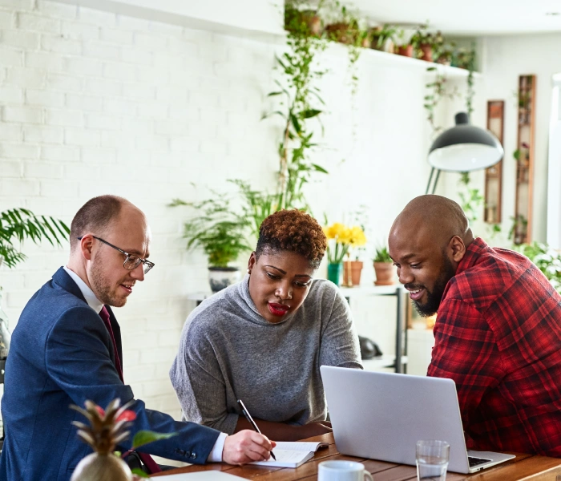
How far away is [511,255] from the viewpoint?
2412mm

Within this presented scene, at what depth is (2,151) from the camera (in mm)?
3869

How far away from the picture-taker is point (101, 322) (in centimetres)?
201

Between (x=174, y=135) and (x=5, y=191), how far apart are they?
1040 millimetres

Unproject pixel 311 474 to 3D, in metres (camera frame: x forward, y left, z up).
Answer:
(1.92, -0.07, -0.54)

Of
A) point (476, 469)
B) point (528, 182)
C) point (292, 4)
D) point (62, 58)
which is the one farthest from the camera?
point (528, 182)

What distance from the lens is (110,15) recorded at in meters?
4.25

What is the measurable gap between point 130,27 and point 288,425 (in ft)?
8.49

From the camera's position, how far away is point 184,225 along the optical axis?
15.2 feet

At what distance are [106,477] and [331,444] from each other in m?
1.06

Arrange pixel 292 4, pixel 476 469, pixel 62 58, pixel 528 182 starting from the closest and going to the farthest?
pixel 476 469 → pixel 62 58 → pixel 292 4 → pixel 528 182

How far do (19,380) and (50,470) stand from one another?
230mm

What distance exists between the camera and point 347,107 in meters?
5.59

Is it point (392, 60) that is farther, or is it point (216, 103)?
point (392, 60)

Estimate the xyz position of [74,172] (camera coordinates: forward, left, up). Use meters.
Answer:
(4.13, 1.04, 0.34)

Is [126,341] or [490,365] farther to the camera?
[126,341]

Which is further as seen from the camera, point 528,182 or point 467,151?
point 528,182

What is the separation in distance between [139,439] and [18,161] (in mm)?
2911

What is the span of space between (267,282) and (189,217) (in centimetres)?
222

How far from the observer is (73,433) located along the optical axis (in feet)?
6.52

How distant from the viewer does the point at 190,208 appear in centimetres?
465

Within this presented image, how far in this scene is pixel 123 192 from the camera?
435 cm

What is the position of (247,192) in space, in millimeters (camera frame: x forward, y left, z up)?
(4844, 196, 281)
